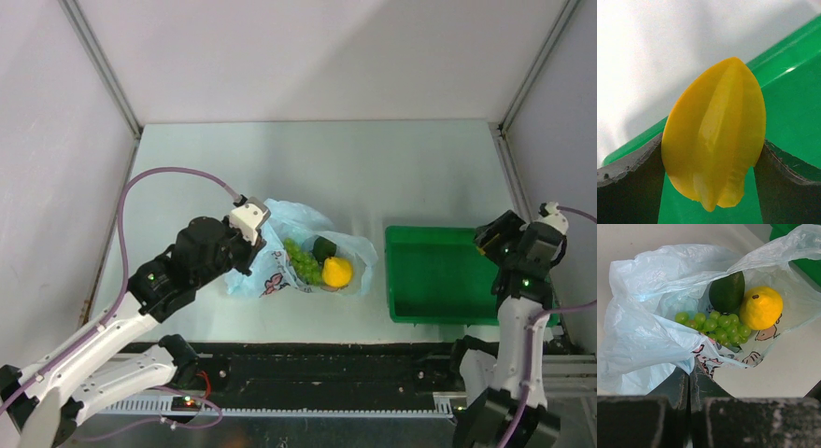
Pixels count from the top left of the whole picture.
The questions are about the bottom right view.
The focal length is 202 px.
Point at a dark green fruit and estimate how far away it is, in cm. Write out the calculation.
Position in the image: (727, 292)
Endpoints: (709, 292), (744, 292)
Span in the image = 744 - 709 = 35 px
Real span ≈ 5.6 cm
Distance from the camera = focal length · real span / span in the image = 202 · 5.6 / 35 = 32.3 cm
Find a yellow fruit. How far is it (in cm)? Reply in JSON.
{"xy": [760, 308], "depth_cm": 30.5}
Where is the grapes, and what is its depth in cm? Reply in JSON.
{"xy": [718, 325], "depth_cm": 31.6}
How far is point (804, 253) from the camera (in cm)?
23.2
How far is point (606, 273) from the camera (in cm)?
42.5
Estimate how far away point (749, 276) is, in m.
0.355
